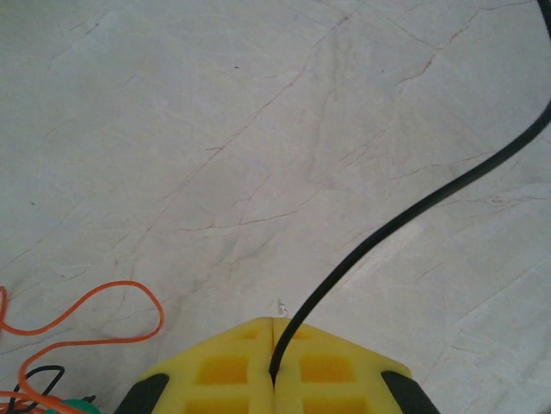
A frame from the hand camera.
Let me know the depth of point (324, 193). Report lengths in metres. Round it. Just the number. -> 0.18
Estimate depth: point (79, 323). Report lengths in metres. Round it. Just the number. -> 0.16
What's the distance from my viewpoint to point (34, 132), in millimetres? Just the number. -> 155
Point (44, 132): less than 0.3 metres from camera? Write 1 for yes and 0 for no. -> 1
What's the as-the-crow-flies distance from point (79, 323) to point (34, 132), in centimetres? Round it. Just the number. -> 9
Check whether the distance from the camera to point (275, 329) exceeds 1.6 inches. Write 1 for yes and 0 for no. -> 1
